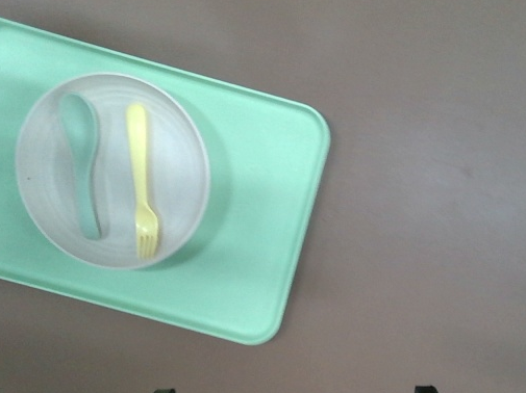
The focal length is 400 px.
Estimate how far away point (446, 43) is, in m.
0.403
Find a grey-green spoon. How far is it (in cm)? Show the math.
Pixel: (78, 116)
Edges: (74, 92), (100, 235)
Size in the image = √((100 − 74)² + (235 − 92)²) = 145 px
True size ≈ 14.6 cm
Depth = focal length × true size / size in the image = 400 × 14.6 / 145 = 40.3 cm
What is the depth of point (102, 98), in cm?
41.1
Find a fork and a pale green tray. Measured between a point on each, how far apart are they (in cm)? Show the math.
Fork: at (136, 115), depth ≈ 41.1 cm
Pale green tray: at (224, 287), depth ≈ 44.7 cm
Gap across the image ≈ 19.7 cm
Depth gap = 44.7 − 41.1 = 3.6 cm
Straight-line distance = √(gap across the image² + depth gap²) = √(19.7² + 3.6²) = 20.0 cm
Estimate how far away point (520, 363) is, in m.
0.457
